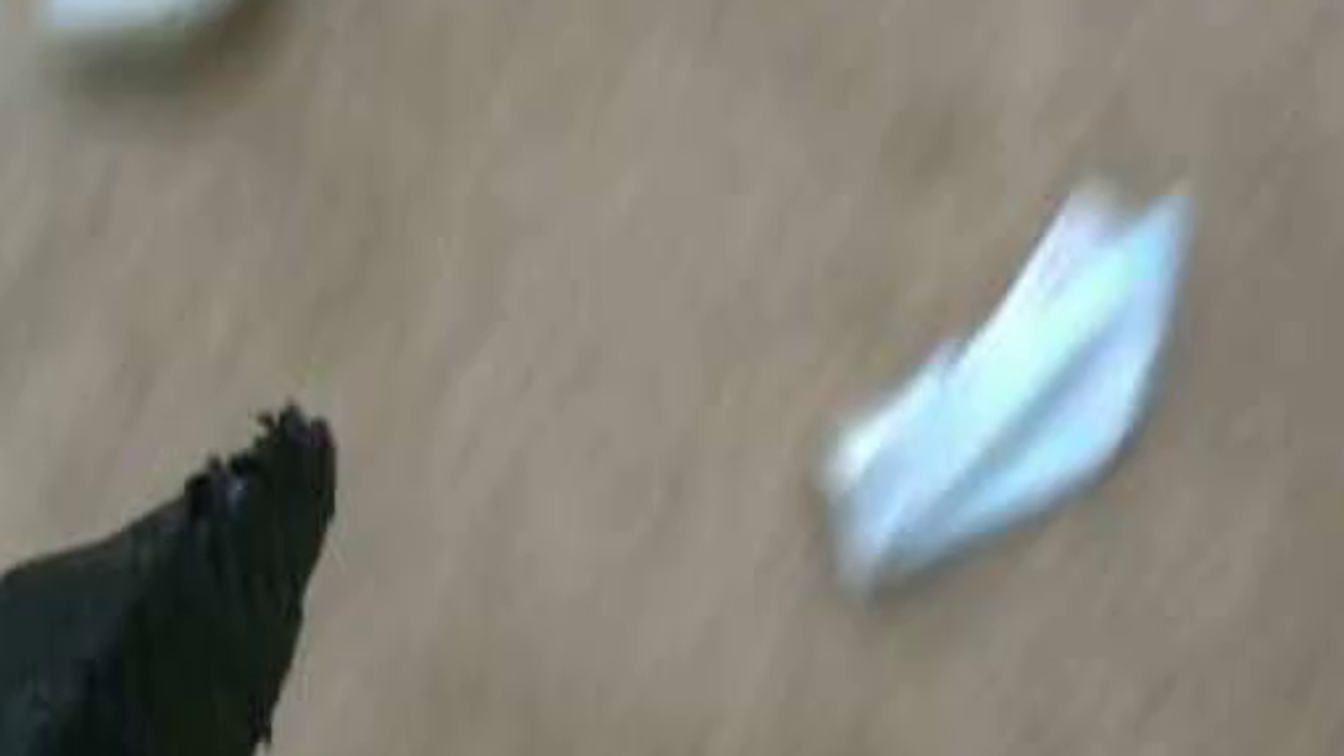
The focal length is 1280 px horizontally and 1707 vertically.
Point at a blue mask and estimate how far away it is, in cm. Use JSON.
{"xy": [1010, 391], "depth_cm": 41.4}
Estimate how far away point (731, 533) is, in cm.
41.1
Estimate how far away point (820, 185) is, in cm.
48.0
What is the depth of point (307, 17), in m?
0.510
